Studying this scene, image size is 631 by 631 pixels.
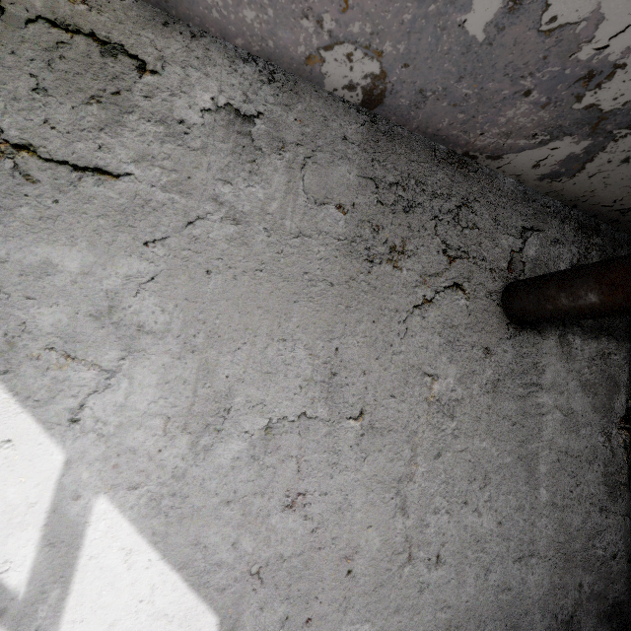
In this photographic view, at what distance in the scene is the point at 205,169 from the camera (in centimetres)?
295

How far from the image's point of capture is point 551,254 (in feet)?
14.6

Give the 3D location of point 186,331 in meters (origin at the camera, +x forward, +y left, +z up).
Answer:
(2.72, 1.11, -0.14)

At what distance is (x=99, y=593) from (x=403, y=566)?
263cm

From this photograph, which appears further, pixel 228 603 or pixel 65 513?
pixel 228 603

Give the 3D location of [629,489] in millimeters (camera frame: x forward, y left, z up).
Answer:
(4410, -4389, -2432)

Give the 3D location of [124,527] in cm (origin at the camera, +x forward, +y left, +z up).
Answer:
(240, 145, -162)

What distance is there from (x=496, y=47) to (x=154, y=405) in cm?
429

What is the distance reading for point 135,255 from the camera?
8.72ft

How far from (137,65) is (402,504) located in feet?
16.0

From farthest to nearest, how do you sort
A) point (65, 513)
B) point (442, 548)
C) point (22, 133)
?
point (442, 548), point (22, 133), point (65, 513)

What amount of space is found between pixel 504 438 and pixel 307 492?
2.49 metres

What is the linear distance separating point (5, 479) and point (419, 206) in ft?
14.7

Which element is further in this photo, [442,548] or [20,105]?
[442,548]

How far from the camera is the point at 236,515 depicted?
8.79 ft

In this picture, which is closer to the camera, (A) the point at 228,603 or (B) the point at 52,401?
(B) the point at 52,401

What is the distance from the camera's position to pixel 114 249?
8.57 ft

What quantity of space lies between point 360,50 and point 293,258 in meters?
2.09

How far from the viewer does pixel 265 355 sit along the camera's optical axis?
2.93 meters

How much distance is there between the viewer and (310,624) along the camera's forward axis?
277 cm

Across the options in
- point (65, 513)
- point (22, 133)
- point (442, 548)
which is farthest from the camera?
point (442, 548)

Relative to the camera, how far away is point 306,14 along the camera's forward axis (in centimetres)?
281

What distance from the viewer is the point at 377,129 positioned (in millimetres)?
3682
